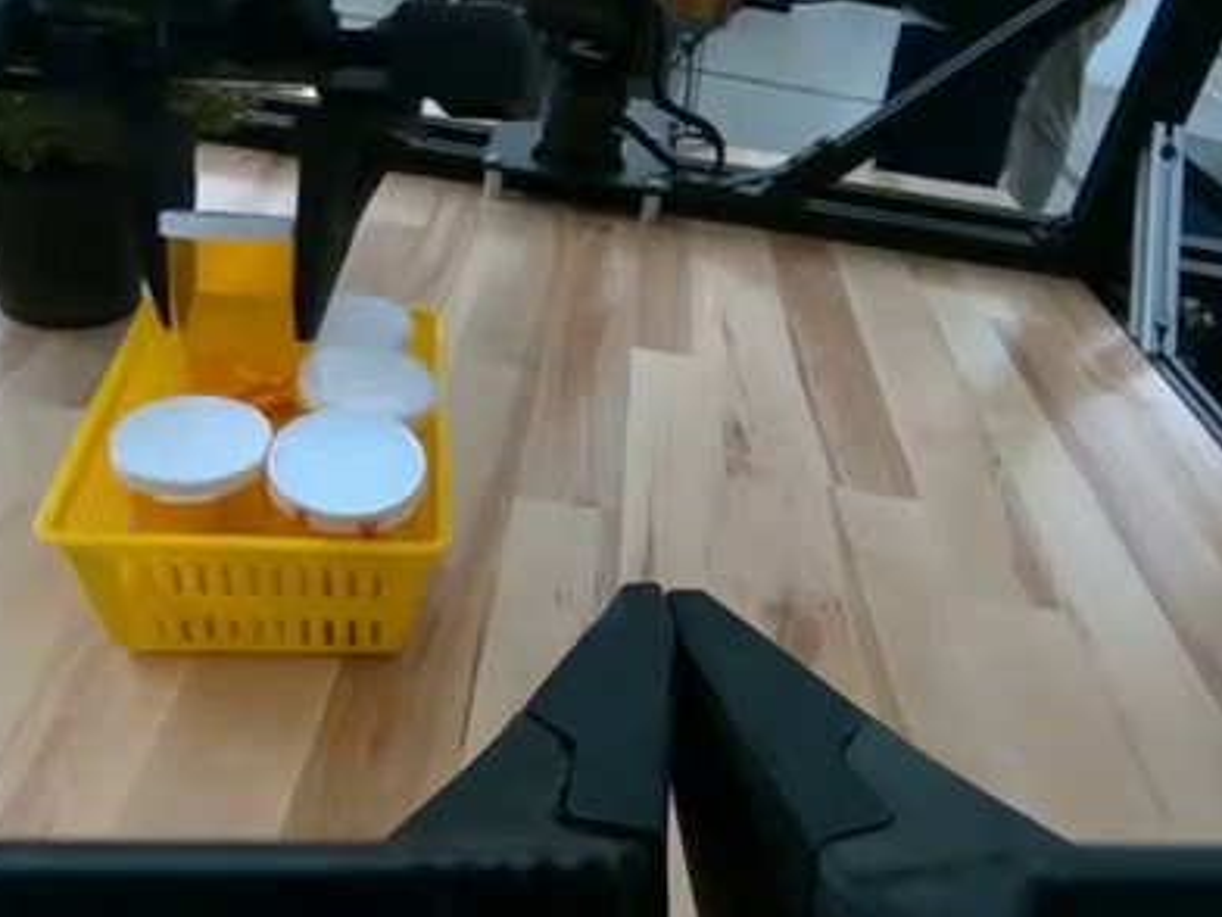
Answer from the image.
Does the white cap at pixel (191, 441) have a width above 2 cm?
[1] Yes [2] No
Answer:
1
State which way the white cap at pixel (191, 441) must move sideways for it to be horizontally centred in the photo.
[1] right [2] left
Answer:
1
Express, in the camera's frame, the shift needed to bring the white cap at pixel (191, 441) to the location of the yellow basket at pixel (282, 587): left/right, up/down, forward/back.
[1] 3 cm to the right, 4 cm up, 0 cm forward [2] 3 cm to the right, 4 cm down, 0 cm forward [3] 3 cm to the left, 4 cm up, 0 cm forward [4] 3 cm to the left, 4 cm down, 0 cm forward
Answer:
2
